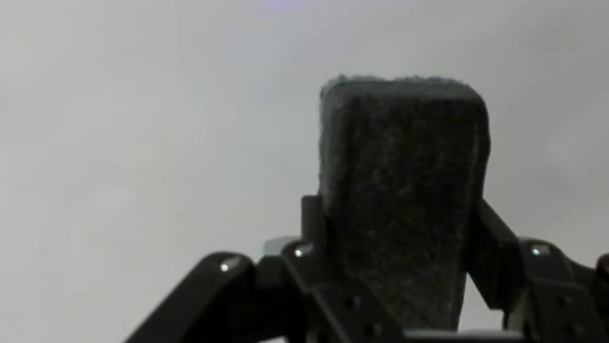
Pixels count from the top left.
the black dry-erase eraser at pixel x=404, y=164 → the spot at pixel x=343, y=197 length (m) = 0.020
proximity winner the spot at pixel x=407, y=305 vs the spot at pixel x=7, y=189 = spot at pixel x=407, y=305
the black dry-erase eraser at pixel x=404, y=164 depth (m) = 0.141
the spot at pixel x=237, y=0 vs the spot at pixel x=343, y=197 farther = spot at pixel x=237, y=0
